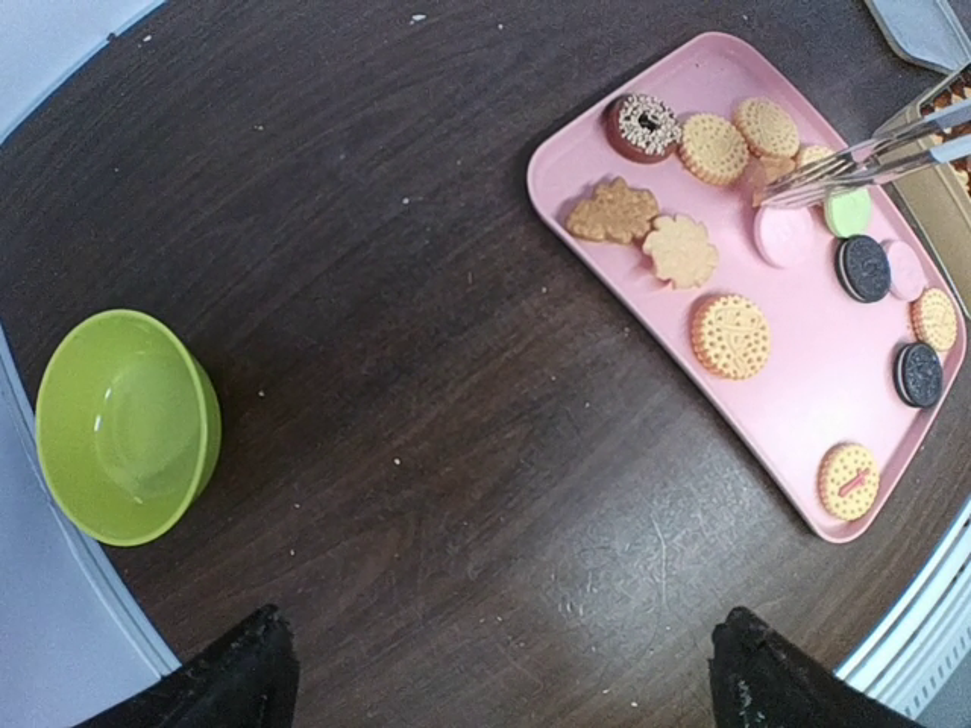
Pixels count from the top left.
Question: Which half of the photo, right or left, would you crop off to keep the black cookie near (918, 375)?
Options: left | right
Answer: left

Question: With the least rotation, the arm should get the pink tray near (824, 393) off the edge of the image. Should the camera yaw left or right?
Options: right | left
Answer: left

